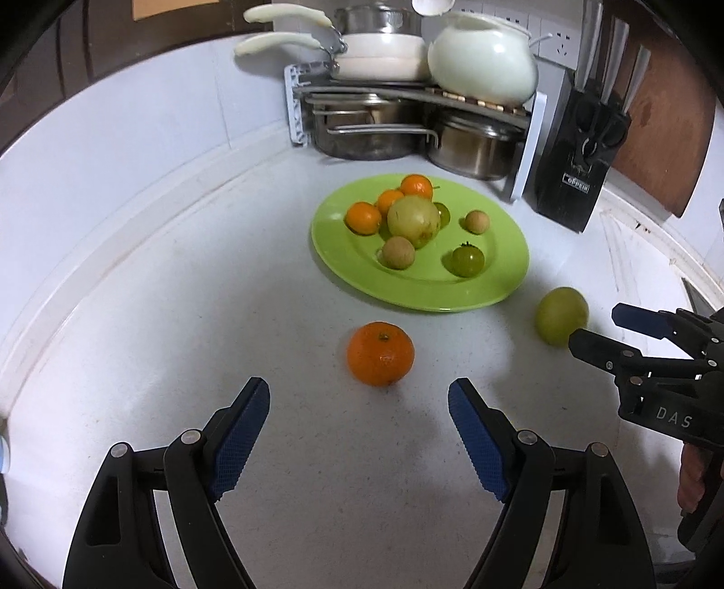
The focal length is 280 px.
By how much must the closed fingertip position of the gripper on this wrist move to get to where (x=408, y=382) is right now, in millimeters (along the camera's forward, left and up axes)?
(53, -34, -16)

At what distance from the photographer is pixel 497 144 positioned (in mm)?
324

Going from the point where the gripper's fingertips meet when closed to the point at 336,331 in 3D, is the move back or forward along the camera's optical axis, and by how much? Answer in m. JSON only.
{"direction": "forward", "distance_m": 0.079}

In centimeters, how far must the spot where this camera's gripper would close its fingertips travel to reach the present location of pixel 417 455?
7.1

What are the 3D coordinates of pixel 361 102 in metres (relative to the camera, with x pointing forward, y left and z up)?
(0.315, -0.004, 0.289)

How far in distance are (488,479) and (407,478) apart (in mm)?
92

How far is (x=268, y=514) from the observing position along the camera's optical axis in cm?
12.7

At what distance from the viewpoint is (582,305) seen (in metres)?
0.17

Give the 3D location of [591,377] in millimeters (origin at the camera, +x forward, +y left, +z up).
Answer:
(174, -202, -61)

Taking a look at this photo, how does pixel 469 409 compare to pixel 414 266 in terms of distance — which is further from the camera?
pixel 414 266

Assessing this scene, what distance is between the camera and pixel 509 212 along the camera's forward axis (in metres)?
0.32

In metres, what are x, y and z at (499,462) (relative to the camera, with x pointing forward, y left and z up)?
(0.063, -0.040, -0.044)

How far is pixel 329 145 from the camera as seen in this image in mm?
404

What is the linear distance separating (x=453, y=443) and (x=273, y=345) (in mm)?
145

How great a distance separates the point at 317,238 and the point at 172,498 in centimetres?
23.1

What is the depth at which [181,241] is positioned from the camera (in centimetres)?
29.0

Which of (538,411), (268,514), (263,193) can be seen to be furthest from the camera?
(263,193)

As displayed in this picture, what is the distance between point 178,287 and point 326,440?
0.691 feet

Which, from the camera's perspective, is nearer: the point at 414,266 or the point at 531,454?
the point at 531,454

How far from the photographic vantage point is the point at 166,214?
313mm

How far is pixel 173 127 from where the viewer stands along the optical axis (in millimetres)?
263

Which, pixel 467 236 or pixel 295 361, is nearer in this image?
pixel 295 361

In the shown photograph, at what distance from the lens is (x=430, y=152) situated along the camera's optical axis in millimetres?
394

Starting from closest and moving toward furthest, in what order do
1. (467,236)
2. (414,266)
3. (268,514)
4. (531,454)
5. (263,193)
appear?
(531,454)
(268,514)
(414,266)
(467,236)
(263,193)

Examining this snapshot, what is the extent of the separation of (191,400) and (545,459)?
21.3cm

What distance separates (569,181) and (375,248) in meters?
0.29

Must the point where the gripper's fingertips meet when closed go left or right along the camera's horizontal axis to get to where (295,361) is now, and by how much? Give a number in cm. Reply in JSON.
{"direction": "left", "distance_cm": 4.6}
